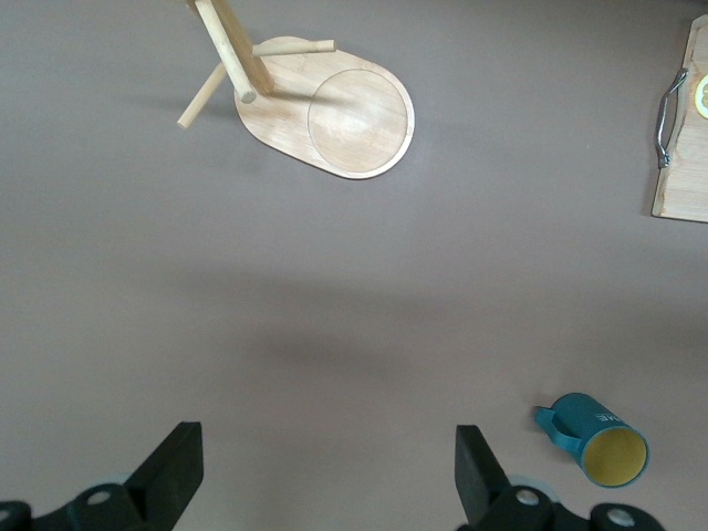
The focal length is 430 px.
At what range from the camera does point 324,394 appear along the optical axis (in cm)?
57.1

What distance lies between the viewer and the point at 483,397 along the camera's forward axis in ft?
1.902

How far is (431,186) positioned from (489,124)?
102 millimetres

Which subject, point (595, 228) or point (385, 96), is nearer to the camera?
point (385, 96)

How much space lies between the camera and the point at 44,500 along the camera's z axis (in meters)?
0.581

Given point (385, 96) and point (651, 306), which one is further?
point (651, 306)

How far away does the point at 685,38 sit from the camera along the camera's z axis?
0.514m

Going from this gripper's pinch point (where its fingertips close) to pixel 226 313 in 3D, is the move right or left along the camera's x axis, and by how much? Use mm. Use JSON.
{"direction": "left", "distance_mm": 158}

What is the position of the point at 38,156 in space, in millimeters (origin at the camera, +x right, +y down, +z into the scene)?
(-384, -137, 511)

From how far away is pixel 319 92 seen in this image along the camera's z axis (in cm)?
50.7

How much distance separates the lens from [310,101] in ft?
1.666

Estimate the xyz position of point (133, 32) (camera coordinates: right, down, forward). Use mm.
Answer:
(-260, -276, 494)

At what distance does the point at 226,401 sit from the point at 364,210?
0.310 metres

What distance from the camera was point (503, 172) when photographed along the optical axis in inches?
20.97

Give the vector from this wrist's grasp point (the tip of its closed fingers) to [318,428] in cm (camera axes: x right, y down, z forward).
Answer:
(-4.3, 15.2, 41.4)

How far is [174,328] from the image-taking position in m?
0.550

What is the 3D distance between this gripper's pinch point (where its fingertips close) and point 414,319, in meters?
0.403

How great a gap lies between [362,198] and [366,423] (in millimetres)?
300

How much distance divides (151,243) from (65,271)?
11.4 centimetres

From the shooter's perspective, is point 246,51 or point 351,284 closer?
point 246,51

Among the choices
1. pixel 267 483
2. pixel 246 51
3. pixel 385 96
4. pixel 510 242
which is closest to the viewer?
pixel 246 51

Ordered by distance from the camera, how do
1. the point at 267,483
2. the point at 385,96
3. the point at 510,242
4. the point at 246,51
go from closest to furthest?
the point at 246,51 → the point at 385,96 → the point at 510,242 → the point at 267,483

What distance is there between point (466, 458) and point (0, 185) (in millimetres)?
623

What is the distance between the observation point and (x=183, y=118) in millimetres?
362

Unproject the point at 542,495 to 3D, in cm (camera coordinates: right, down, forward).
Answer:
(4.5, 5.5, 10.4)

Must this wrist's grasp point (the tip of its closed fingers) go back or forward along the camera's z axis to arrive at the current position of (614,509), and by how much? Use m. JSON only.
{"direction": "back", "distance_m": 0.066}

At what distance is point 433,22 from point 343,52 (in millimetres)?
112
